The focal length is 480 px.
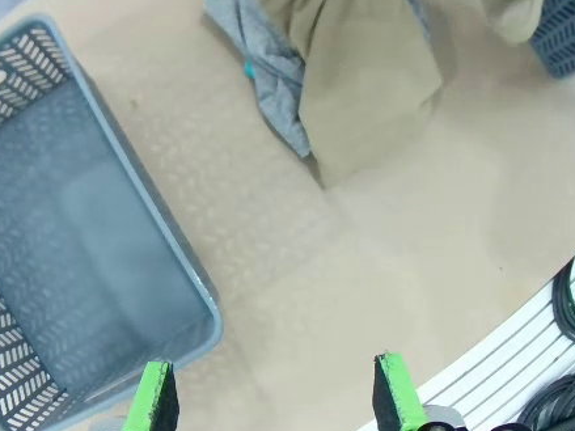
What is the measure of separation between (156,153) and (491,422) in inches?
23.42

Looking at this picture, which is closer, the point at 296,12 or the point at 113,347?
the point at 296,12

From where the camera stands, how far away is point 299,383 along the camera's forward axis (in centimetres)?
46.0

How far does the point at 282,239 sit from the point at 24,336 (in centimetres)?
28.7

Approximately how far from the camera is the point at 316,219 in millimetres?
464

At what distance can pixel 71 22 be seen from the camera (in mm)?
451

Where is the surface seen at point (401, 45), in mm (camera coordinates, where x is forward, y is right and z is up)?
(403, 104, 152)

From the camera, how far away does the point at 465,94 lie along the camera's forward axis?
1.567 ft

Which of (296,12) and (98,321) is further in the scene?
(98,321)

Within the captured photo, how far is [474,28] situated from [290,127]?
0.25 m

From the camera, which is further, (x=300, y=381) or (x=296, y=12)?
(x=300, y=381)

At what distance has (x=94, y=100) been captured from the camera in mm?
327

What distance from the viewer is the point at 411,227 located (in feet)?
1.54

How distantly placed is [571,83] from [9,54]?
0.60 m

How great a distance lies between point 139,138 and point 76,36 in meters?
0.14

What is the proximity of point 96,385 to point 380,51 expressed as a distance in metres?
0.41

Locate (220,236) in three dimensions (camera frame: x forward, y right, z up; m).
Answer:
(0.458, -0.064, -0.020)

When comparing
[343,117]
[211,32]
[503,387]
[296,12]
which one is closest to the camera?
[296,12]

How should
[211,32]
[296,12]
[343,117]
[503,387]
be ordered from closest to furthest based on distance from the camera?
[296,12], [343,117], [211,32], [503,387]

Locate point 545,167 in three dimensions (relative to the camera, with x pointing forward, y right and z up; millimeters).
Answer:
(483, 293, 52)

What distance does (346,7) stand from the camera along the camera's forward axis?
15.18 inches

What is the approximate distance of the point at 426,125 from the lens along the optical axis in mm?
472

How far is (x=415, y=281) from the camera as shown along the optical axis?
1.543ft
